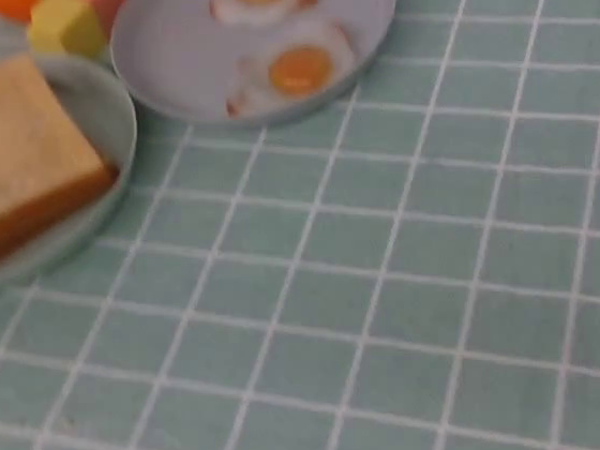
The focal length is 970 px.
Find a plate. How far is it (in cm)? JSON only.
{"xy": [177, 48], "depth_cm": 64.3}
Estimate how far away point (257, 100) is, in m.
0.589
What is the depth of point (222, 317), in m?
0.506
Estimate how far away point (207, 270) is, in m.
0.528
